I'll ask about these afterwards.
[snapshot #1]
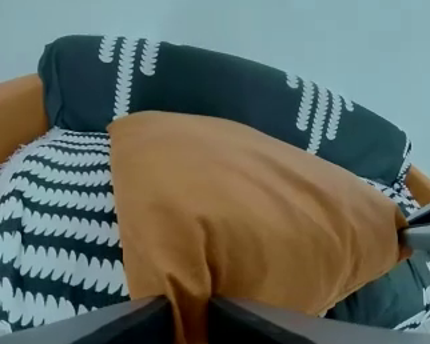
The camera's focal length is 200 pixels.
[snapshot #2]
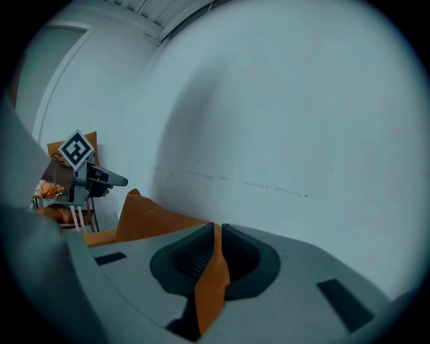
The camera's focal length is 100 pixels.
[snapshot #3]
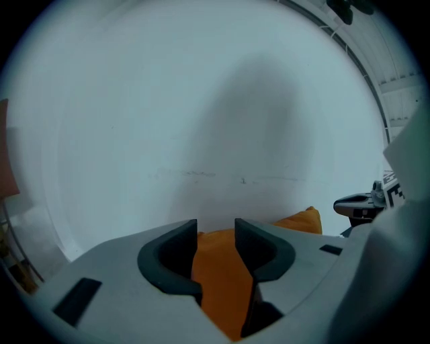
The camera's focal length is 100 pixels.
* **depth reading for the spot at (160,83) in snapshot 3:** 19 cm
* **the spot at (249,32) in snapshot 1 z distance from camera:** 62 cm
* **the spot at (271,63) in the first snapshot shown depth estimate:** 68 cm
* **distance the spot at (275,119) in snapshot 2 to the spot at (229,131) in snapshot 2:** 9 cm
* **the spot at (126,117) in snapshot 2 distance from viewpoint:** 81 cm
